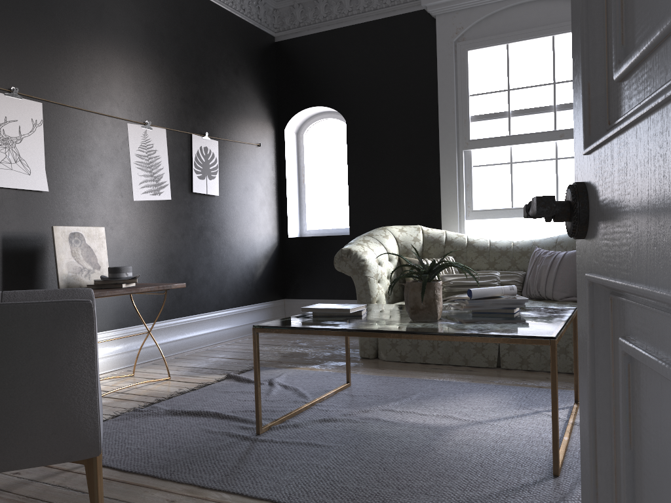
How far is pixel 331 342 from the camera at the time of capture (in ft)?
18.9

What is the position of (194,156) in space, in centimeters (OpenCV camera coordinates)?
(-138, -105, 569)

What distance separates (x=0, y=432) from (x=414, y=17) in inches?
227

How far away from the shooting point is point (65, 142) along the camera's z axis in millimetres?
4402

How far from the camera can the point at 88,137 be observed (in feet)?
15.0

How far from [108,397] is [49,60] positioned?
2503mm

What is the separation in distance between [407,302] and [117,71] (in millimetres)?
3420

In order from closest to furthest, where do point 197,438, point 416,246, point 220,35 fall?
point 197,438 < point 416,246 < point 220,35

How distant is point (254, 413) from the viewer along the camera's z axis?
11.0 ft

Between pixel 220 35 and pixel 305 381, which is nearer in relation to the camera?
pixel 305 381

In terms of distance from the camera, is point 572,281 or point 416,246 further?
point 416,246

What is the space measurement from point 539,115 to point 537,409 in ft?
11.3

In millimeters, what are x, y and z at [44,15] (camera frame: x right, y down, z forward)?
(-2133, -1815, 4255)

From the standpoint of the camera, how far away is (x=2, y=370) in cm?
187

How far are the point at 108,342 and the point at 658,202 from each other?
15.6 ft

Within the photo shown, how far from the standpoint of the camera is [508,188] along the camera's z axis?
587cm

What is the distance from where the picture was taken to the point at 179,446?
2821 mm

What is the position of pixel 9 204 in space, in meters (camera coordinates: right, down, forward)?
(-2.24, -0.40, 3.99)

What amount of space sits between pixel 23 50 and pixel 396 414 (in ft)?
11.7

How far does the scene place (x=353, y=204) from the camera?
669cm

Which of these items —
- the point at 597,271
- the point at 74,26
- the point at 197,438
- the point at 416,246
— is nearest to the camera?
the point at 597,271

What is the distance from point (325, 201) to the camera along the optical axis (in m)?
7.22

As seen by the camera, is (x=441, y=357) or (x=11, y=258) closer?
(x=11, y=258)
